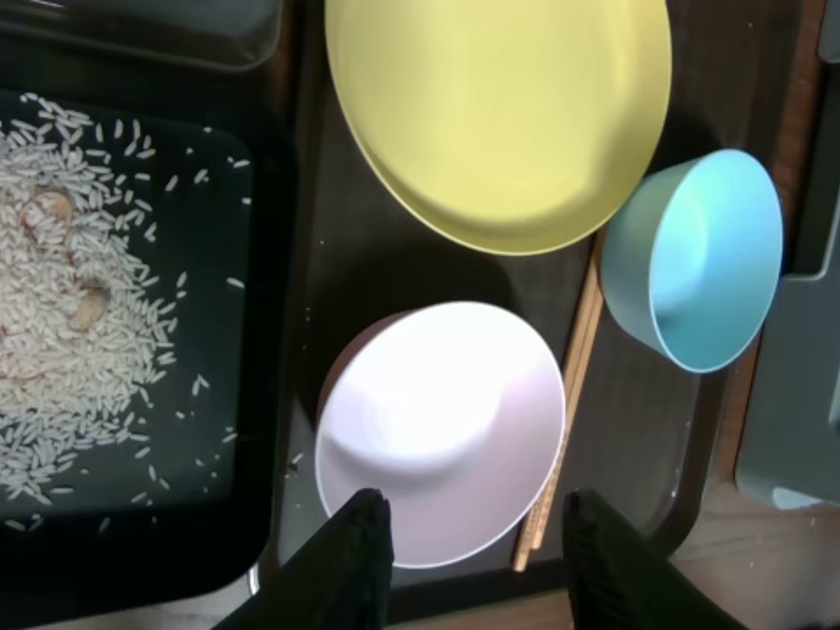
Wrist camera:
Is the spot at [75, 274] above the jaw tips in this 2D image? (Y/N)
Y

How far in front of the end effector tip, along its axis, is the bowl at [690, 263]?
About 0.266 meters

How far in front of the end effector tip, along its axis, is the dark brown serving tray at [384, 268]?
About 0.178 meters

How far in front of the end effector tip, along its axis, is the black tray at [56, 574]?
About 0.076 meters

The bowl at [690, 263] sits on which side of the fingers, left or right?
Right

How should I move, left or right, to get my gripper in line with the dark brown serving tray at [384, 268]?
Left

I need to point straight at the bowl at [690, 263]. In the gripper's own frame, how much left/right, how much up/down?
Right 0.138 meters; down 0.055 meters

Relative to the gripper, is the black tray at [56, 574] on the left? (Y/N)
Y

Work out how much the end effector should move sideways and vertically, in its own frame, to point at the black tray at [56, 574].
Left 0.155 meters; down 0.108 meters

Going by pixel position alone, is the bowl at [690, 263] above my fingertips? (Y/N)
Y

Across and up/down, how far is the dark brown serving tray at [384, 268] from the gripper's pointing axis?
Left 0.041 meters; down 0.025 meters

